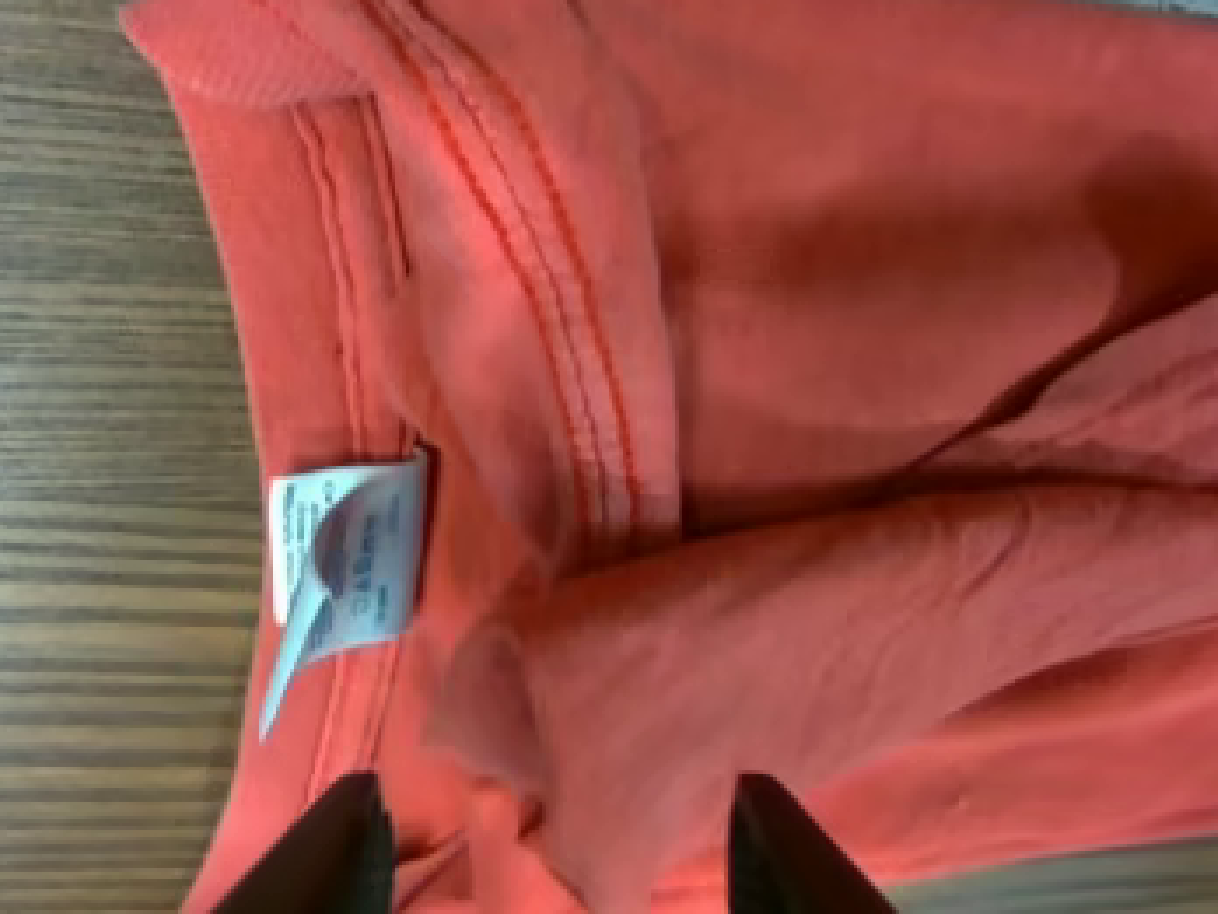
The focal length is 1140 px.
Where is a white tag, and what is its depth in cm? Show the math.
Pixel: (344, 516)
Edges: (271, 592), (411, 597)
Size in pixels = sqrt((411 - 271)^2 + (597 - 592)^2) = 140 px
Physical size: about 2.2 cm
Distance = focal length * physical size / size in pixels = 1140 * 2.2 / 140 = 17.9 cm
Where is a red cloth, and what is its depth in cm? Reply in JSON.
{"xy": [1030, 365], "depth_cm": 19.3}
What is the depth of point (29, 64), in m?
0.139
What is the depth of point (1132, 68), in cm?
17.5
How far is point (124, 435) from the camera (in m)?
0.167
